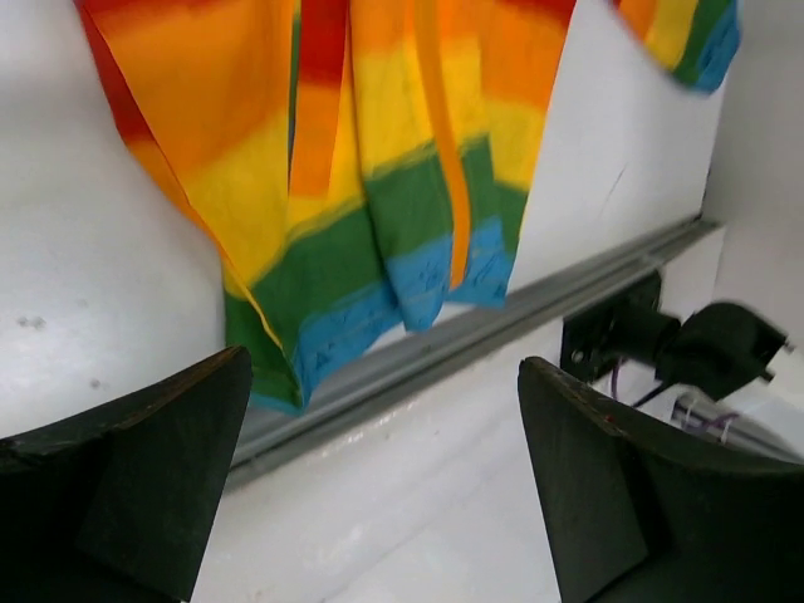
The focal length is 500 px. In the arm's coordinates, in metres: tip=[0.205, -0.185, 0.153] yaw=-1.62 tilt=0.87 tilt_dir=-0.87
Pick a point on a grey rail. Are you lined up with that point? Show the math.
Grey rail: at (503, 314)
Where the gripper would land if lowered vertically: (210, 268)
Gap right in the picture ≈ 0.245 m
Gap up in the picture ≈ -0.083 m
Picture right, in the arm's axes = (cos(yaw), sin(yaw)) = (cos(-1.62), sin(-1.62)) = (-0.049, -0.999)
Picture up, in the arm's axes = (-sin(yaw), cos(yaw)) = (0.999, -0.049)
Move = gap right × picture right + gap up × picture up = 0.245 × (-0.049, -0.999) + (-0.083) × (0.999, -0.049) = (-0.095, -0.241) m
Target = tip + move = (0.205, -0.185) + (-0.095, -0.241) = (0.110, -0.426) m
Distance to move = √((-0.095)² + (-0.241)²) = 0.259 m
Lined up (within 0.02 m)? 0.259 ≥ 0.02, so no
